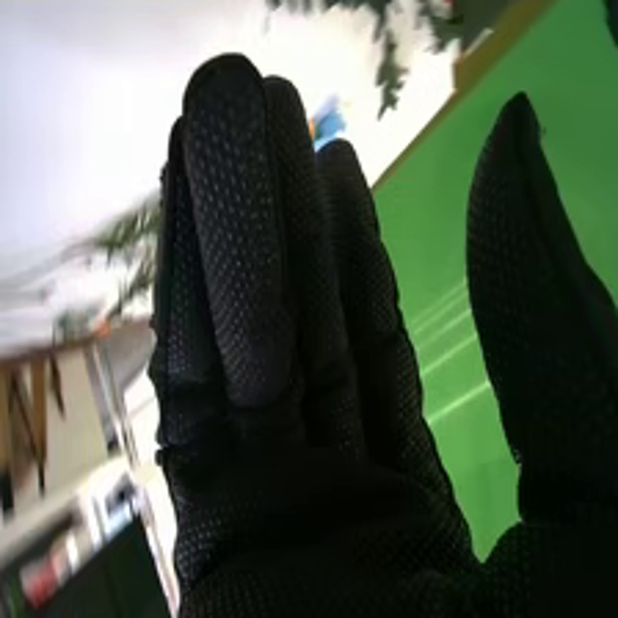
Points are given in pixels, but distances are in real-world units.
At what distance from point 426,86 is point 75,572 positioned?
37.11 inches

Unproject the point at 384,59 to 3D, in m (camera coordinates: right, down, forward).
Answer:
(0.058, -0.111, 0.248)

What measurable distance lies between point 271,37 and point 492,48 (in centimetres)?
33.6

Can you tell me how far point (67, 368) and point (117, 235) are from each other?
2.223 metres

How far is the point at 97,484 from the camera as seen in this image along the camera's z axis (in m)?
0.796

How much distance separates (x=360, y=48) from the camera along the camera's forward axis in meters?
0.220

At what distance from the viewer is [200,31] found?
0.474ft

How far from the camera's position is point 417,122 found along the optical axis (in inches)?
15.76

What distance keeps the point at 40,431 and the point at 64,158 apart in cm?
95.0

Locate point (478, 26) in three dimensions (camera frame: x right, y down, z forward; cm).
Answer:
(16.7, -15.9, 31.1)

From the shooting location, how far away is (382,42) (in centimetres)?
23.0

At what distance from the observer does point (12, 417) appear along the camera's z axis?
692 millimetres

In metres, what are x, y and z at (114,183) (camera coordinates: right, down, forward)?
(-0.112, -0.039, 0.175)

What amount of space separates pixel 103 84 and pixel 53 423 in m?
2.191

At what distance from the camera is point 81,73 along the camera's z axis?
0.417ft

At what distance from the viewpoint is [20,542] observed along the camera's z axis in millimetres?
651

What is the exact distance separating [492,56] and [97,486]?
1.000m

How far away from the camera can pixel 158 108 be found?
160 millimetres
